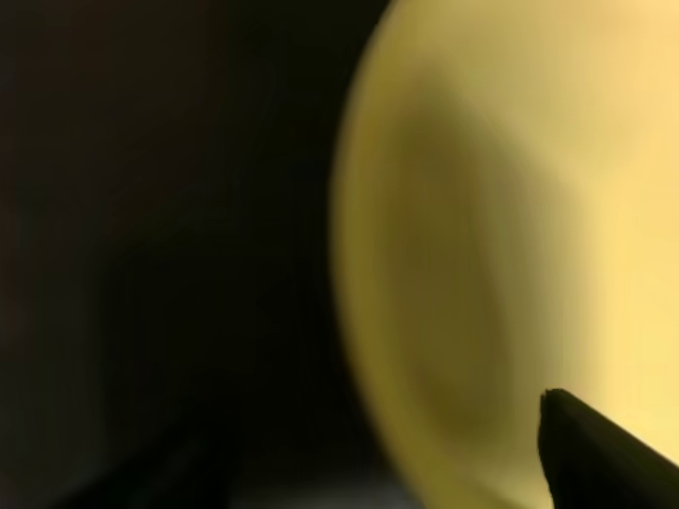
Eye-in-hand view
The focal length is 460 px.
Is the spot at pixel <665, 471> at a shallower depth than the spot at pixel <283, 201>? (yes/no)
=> Yes.
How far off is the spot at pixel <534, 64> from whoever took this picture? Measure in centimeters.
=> 10.8 centimeters.
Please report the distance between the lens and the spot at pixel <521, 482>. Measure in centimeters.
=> 10.2 centimeters.
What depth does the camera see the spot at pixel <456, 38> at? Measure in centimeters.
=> 10.3 centimeters.
